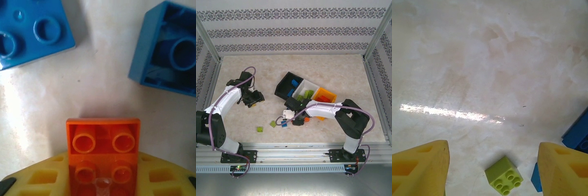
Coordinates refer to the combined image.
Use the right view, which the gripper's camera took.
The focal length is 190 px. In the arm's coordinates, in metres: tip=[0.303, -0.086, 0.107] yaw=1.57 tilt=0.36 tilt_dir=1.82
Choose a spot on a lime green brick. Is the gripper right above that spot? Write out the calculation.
Lime green brick: pixel (504, 175)
Going straight down, the gripper lands at: (459, 82)
Gap right in the picture ≈ 0.041 m
Gap up in the picture ≈ -0.110 m
Picture right, in the arm's axes = (cos(yaw), sin(yaw)) = (cos(1.57), sin(1.57)) = (0.001, 1.000)
Picture up, in the arm's axes = (-sin(yaw), cos(yaw)) = (-1.000, 0.001)
Move = gap right × picture right + gap up × picture up = 0.041 × (0.001, 1.000) + (-0.110) × (-1.000, 0.001) = (0.110, 0.041) m
New position = tip + move = (0.303, -0.086) + (0.110, 0.041) = (0.413, -0.045) m
Distance to move = √(0.110² + 0.041²) = 0.117 m
Lined up (within 0.02 m)? 0.117 ≥ 0.02, so no
